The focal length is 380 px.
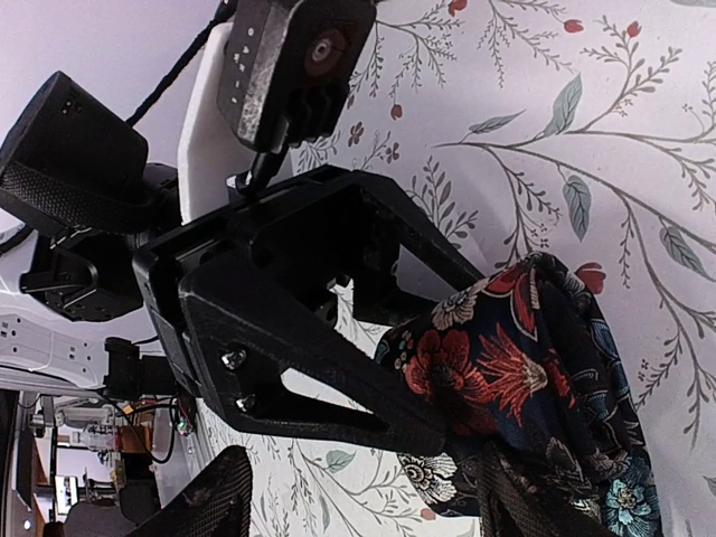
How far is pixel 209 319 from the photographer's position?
0.094 metres

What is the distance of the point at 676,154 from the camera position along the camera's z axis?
0.088 m

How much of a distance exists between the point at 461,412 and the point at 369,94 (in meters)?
0.206

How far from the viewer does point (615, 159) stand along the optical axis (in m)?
0.106

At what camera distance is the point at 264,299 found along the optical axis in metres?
0.096

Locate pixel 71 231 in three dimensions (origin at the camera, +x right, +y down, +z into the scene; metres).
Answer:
(-0.141, -0.017, 0.150)

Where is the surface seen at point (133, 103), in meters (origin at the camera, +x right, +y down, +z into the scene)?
(-0.368, -0.265, 0.509)

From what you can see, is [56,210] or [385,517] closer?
[56,210]

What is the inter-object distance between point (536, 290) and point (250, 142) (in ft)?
0.282

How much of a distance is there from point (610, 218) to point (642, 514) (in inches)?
3.66

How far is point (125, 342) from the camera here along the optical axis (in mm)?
483

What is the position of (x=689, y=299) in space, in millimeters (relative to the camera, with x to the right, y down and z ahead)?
(97, 10, 82)

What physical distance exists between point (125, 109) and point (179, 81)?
101mm

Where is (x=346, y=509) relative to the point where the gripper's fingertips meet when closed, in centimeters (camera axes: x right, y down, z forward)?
(-0.9, 8.9, 9.8)

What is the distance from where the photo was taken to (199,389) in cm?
12.5

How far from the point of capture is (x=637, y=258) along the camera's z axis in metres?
0.098

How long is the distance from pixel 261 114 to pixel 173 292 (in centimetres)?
5.9

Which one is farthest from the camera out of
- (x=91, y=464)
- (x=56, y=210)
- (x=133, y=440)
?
(x=91, y=464)

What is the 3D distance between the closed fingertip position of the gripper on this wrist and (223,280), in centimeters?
6.1

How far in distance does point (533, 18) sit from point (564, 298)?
0.132m

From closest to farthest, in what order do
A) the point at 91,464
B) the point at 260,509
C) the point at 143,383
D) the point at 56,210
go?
the point at 56,210 < the point at 260,509 < the point at 143,383 < the point at 91,464

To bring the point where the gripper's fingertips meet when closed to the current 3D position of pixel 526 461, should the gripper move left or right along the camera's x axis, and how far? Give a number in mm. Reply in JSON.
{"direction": "right", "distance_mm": 39}

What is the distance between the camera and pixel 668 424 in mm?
80

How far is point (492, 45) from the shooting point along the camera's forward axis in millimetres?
154

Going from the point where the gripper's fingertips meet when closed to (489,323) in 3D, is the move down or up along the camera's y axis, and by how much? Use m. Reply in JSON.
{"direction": "up", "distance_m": 0.038}

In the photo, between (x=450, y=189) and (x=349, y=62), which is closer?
(x=349, y=62)

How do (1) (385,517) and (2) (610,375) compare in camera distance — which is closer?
(2) (610,375)
